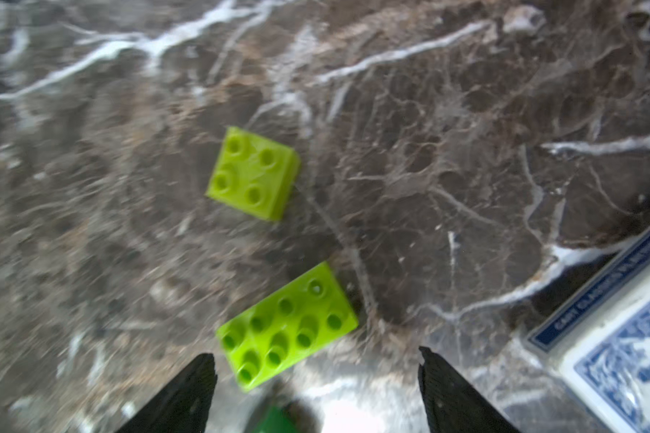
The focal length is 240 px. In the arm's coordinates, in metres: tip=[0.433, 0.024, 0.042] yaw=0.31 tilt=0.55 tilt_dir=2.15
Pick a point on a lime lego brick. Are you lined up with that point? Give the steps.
Lime lego brick: pixel (305, 316)
Spot straight below the gripper: (322, 345)
Gap right in the image ≈ -0.008 m
Gap up in the image ≈ 0.012 m
Image right, in the arm's axes = (cos(yaw), sin(yaw)) = (cos(0.31), sin(0.31)) = (0.952, 0.305)
Image up, in the arm's axes = (-sin(yaw), cos(yaw)) = (-0.305, 0.952)
Move = gap right * image right + gap up * image up = -0.008 * (0.952, 0.305) + 0.012 * (-0.305, 0.952) = (-0.011, 0.009) m
New position = tip + move = (0.433, 0.024) + (-0.011, 0.009) = (0.422, 0.033) m
Length of the move = sqrt((-0.011)^2 + 0.009^2) = 0.014 m
Lined up (within 0.02 m)? 0.014 < 0.02, so yes
